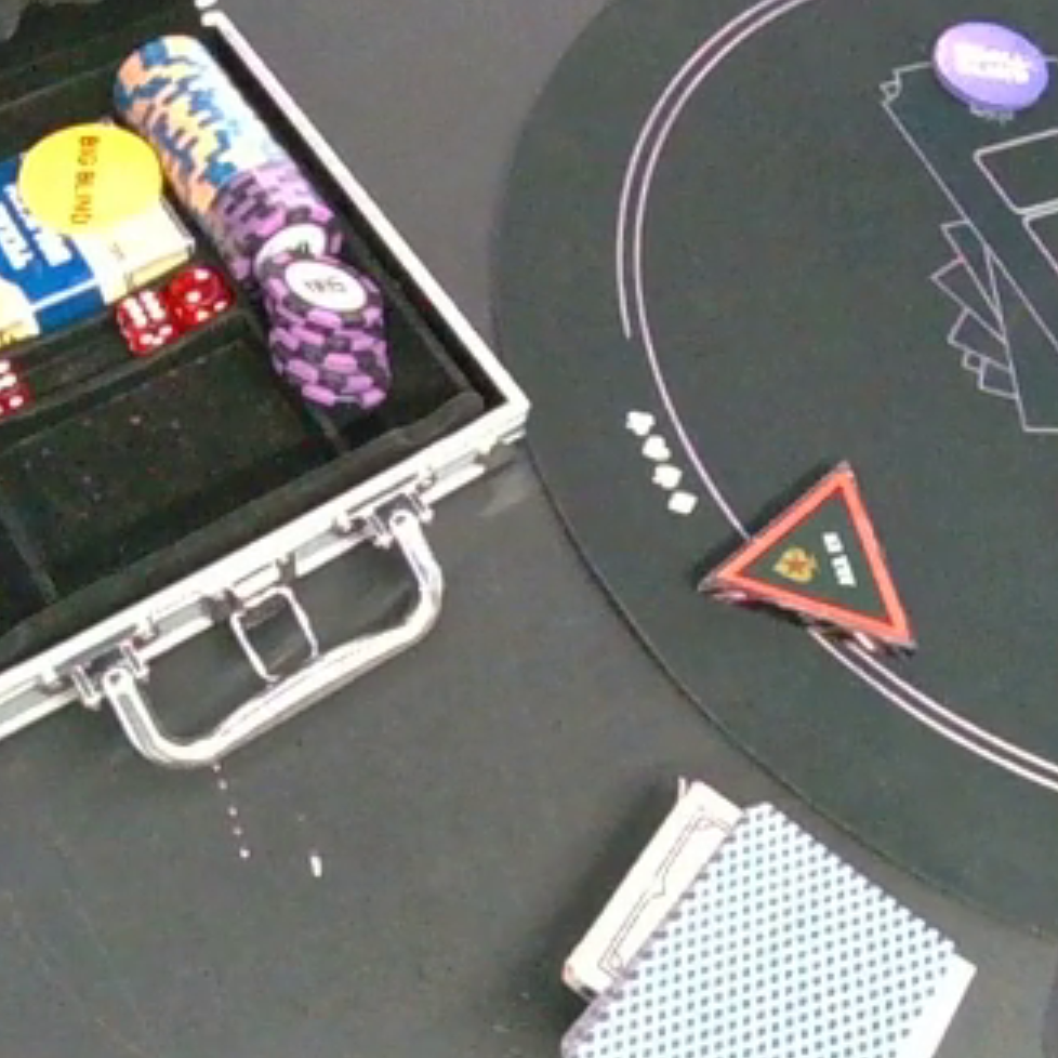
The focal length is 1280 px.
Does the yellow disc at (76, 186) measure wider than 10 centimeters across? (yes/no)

no

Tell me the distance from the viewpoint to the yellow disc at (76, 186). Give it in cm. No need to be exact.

approx. 43 centimeters

